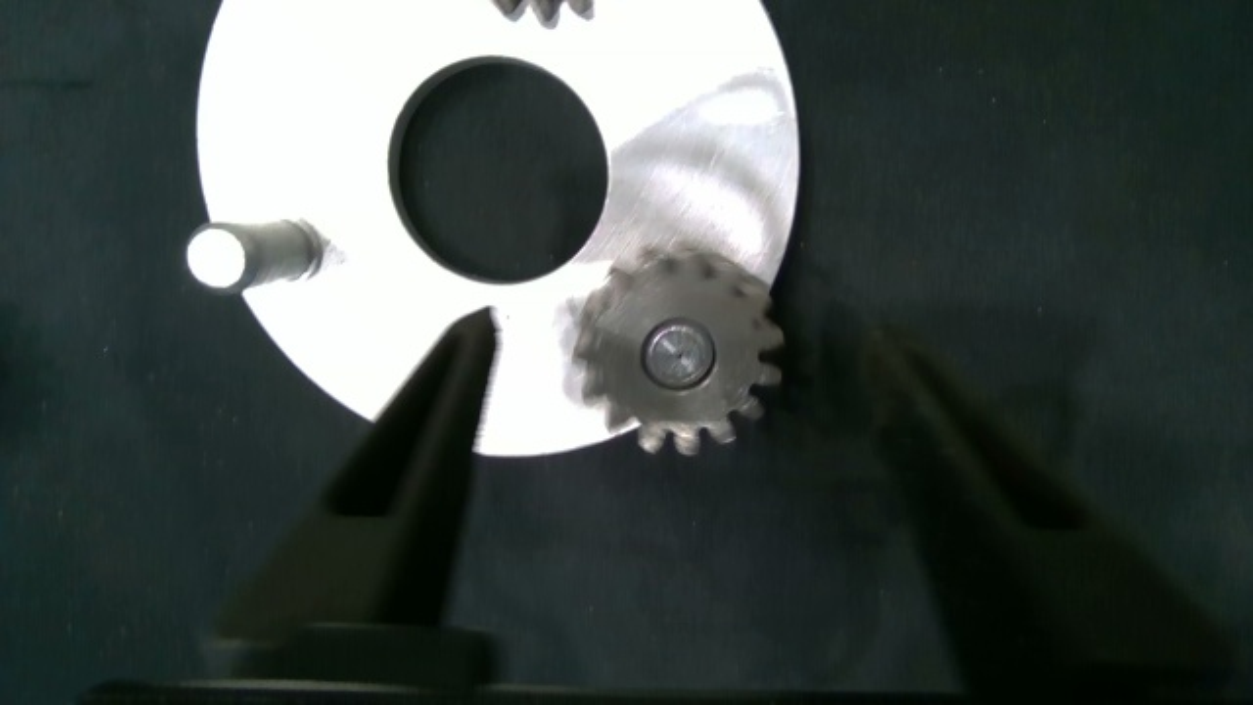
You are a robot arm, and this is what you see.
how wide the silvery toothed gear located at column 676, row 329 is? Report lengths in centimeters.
3.7 cm

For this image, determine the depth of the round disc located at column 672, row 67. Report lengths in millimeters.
141 mm

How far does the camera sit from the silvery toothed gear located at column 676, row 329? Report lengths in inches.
4.9 in

